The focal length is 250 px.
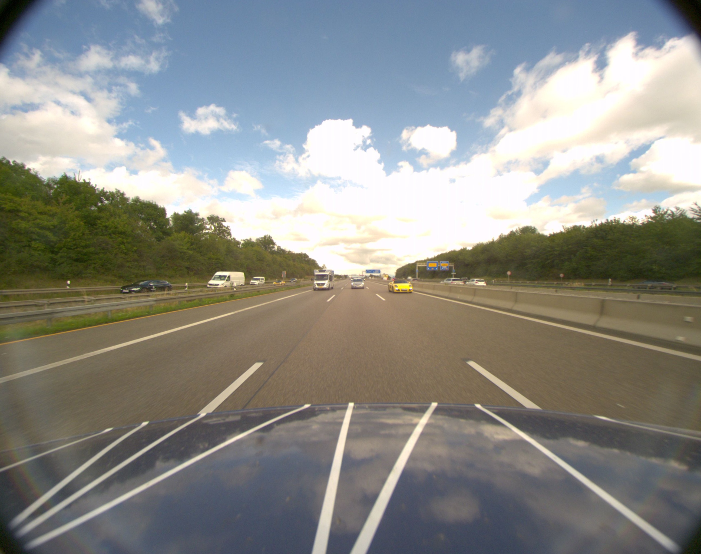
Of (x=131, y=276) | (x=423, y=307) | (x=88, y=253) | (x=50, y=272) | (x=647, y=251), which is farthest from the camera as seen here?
(x=647, y=251)

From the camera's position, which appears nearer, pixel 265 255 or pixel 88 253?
pixel 88 253

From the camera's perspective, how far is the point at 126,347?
21.0 ft

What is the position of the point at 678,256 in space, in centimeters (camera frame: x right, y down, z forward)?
(4950, -345, 3734)

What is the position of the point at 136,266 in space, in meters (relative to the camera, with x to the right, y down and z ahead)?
(-26.35, -1.62, 30.13)

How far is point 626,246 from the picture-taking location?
147 ft

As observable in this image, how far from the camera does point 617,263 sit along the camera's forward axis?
45331 mm

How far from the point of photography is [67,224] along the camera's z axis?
23.3 meters

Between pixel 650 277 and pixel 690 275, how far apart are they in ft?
13.5

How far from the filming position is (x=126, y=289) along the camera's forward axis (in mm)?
22455

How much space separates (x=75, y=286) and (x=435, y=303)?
3092cm

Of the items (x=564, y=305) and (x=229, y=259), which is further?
(x=229, y=259)

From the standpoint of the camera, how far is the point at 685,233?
35.1 meters

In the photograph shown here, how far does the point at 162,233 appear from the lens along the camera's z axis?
40.2 meters

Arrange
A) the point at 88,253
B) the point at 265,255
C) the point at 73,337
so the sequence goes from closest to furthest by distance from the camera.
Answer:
the point at 73,337, the point at 88,253, the point at 265,255

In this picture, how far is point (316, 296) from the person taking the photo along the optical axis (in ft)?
73.9

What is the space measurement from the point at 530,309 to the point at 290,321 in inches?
362

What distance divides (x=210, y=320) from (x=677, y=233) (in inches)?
2469

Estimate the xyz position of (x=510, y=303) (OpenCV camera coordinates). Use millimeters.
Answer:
(6794, 1025, 10569)

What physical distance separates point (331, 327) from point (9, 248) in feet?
96.4

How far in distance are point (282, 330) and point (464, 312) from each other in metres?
7.87

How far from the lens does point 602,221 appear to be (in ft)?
179
